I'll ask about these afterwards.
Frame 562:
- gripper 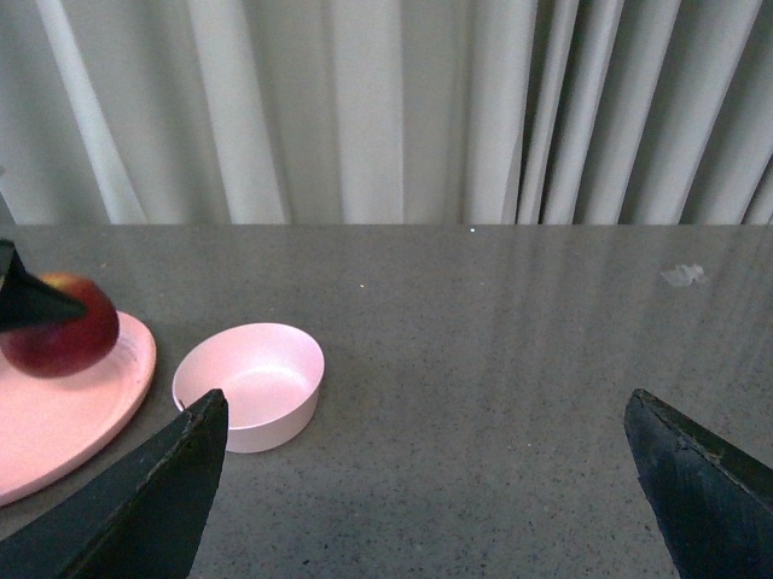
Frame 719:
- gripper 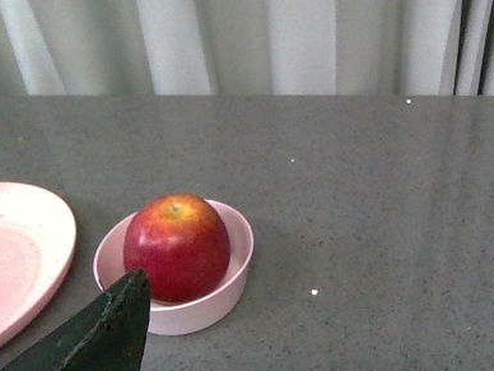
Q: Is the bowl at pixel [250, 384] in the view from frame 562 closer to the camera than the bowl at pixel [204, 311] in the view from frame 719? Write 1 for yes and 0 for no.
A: 0
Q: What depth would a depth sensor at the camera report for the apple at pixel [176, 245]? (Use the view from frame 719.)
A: 34.8 cm.
